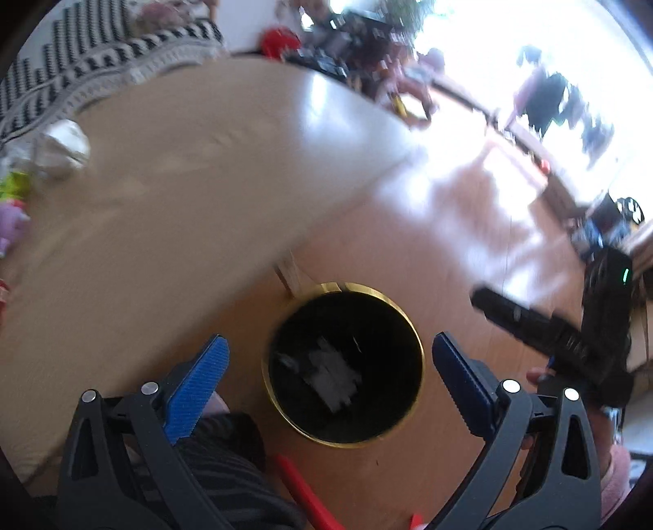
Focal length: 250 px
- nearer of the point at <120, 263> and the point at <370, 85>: The point at <120, 263>
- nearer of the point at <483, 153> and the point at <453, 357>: The point at <453, 357>
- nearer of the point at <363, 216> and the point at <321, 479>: The point at <321, 479>
